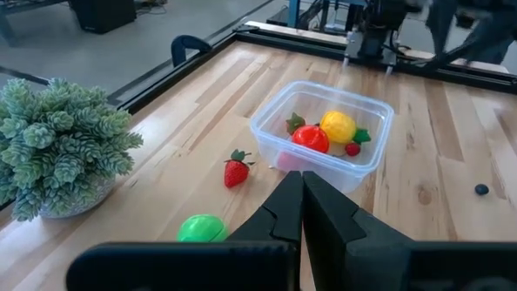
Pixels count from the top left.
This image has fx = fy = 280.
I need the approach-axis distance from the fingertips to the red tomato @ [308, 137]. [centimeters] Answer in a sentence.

Depth-wise, along the approach, the red tomato @ [308, 137] lies in front of the fingers by 27.1 cm.

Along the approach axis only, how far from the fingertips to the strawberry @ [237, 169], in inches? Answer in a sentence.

Measured along the approach axis, the fingertips are short of the strawberry @ [237, 169] by 9.1 in.

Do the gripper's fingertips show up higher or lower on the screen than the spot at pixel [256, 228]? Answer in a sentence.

In the picture, the gripper's fingertips appear higher than the spot at pixel [256, 228].

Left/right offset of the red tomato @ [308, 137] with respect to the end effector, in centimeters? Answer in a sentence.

To line the gripper up with the red tomato @ [308, 137], it needs to move 2.7 cm right.

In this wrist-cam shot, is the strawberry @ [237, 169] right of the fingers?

No

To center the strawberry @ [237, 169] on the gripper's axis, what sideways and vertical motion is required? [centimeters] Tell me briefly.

It's 6.7 cm left and 10.9 cm down.

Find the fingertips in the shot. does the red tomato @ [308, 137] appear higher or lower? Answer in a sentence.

The red tomato @ [308, 137] is higher in the shot.

